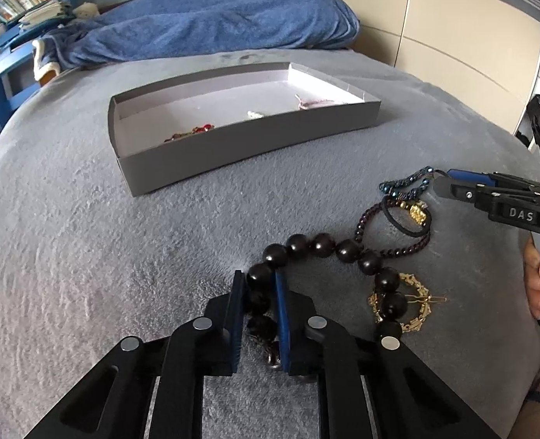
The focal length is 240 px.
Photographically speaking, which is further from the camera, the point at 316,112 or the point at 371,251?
the point at 316,112

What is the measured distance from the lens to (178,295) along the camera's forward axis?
115 millimetres

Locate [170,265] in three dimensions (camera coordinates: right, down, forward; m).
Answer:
(-0.056, 0.026, 0.126)

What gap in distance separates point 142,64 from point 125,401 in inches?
31.58

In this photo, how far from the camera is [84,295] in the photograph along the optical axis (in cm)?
10.4

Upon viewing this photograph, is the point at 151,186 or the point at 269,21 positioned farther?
the point at 269,21

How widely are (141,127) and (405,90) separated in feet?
1.937

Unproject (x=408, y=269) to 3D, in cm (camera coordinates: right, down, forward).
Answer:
(8.9, 3.2, 13.2)

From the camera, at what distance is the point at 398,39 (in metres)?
1.053

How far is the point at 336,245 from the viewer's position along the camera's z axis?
14.3 centimetres

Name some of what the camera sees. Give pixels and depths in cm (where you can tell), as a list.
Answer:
- gold chain (417,306)
- blue beaded chain (405,189)
- shallow grey box (246,145): 18.5 cm
- blue blanket (222,24): 67.5 cm
- gold charm (417,211): 16.6 cm
- dark small-bead bracelet (362,226)

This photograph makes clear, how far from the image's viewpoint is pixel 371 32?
3.967ft

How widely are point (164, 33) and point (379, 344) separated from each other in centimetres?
101.4

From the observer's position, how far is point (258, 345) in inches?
3.96

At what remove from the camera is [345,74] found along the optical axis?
50.0cm

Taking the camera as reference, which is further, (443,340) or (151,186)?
(151,186)

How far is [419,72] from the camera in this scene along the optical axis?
3.462ft

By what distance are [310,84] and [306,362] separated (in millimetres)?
380
